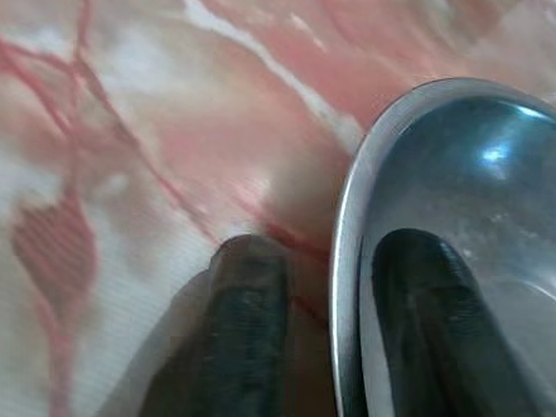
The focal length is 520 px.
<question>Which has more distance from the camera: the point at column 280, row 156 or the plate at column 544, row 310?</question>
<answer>The plate at column 544, row 310 lies farther out.</answer>
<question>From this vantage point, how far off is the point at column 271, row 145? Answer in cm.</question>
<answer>It's roughly 14.2cm from the lens.</answer>
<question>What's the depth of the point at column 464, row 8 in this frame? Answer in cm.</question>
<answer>I'd say 27.1cm.</answer>
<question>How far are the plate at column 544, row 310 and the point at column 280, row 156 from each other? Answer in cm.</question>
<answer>Close to 10.3cm.</answer>
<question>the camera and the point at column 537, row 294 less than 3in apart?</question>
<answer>no</answer>
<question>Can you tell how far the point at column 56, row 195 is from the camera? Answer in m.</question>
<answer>Roughly 0.103m.</answer>
